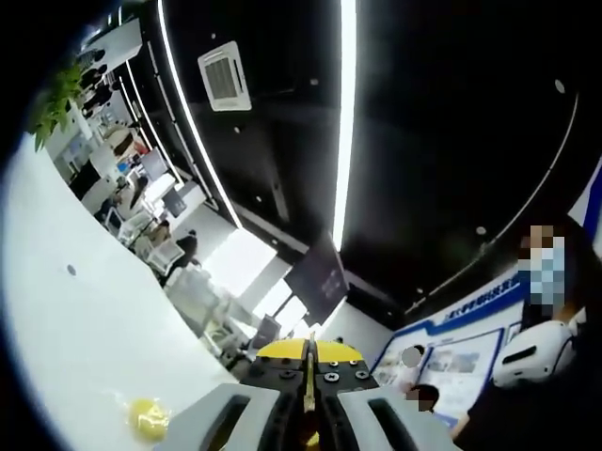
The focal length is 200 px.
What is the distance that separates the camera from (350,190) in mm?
2274

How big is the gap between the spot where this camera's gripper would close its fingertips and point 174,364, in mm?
613

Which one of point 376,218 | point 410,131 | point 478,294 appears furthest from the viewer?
point 376,218

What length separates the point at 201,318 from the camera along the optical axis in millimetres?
1380

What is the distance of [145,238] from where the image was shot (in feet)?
7.645

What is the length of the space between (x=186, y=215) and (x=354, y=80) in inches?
244.23

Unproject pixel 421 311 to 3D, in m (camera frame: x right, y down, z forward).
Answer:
(2.048, 1.207, 3.147)

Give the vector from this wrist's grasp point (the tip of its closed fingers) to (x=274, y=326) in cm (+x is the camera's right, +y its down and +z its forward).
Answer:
(-21.1, 41.3, 95.0)

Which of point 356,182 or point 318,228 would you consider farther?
point 318,228

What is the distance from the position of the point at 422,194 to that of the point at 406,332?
9.413ft

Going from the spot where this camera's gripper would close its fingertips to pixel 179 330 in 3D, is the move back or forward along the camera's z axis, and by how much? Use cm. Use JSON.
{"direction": "forward", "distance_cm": 56.3}

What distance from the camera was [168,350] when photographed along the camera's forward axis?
0.470 meters

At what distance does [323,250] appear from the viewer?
3.376 ft

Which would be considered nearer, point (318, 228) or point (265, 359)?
point (265, 359)

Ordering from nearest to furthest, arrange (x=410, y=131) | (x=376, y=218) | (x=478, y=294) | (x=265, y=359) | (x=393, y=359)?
(x=265, y=359) → (x=410, y=131) → (x=478, y=294) → (x=376, y=218) → (x=393, y=359)

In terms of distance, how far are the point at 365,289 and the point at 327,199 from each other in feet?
7.181

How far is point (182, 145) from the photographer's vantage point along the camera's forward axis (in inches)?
162.39

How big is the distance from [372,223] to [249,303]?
11.819ft

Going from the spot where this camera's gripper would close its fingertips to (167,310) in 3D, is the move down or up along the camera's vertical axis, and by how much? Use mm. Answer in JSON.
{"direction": "down", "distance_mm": 264}

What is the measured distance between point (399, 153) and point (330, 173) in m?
0.939

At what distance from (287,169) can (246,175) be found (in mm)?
1134

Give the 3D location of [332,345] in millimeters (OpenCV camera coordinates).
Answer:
(10, 48, 89)

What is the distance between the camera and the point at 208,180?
16.078 ft

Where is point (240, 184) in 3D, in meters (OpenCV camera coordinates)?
(-1.498, -1.305, 3.885)

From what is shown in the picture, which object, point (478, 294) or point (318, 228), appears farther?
point (318, 228)

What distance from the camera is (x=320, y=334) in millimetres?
4306

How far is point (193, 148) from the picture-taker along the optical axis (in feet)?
13.061
